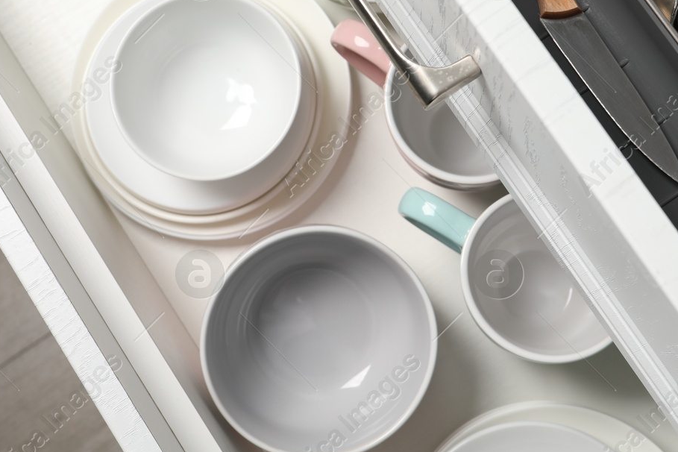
Please tell me the depth of the white bowl at (318, 342) as seen from the camera. No need to be exact. About 23 inches
Would the white bowl at (318, 342) go between two walls 3 inches apart? Answer yes or no. No
